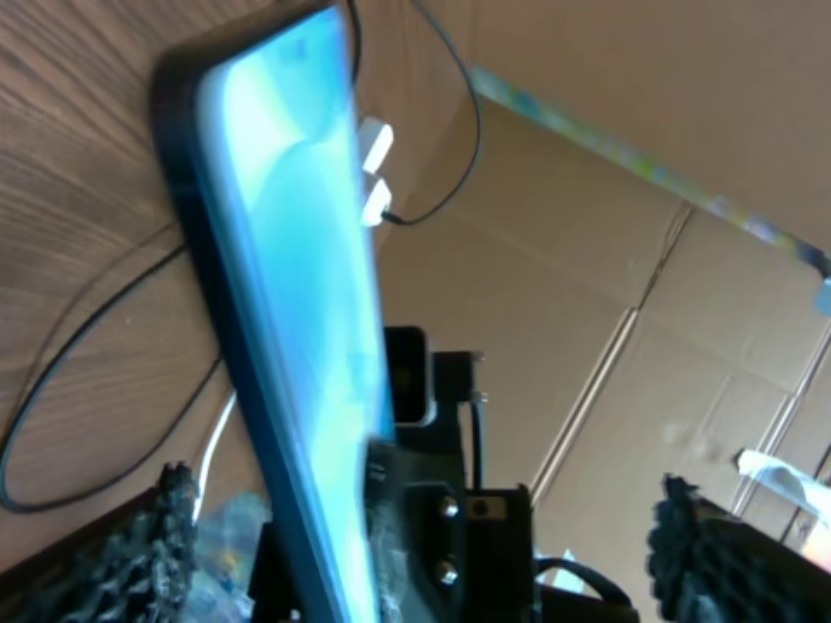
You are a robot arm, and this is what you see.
Prompt: Quick check: width of the plain tan board at 731,300, in metres? Use a full sentence.
Response: The span of the plain tan board at 731,300 from edge to edge is 0.289 m.

Prompt: Tell me how far into the scene the plain tan board at 731,300 sits, measured from the camera. In metres, please. Use a full sentence.
Response: By my estimate, the plain tan board at 731,300 is 0.965 m from the camera.

Prompt: What distance separates the plain tan board at 731,300 from the phone at 253,104, in metres? Use a full sentence.
Response: A straight line from the plain tan board at 731,300 to the phone at 253,104 would be 1.047 m long.

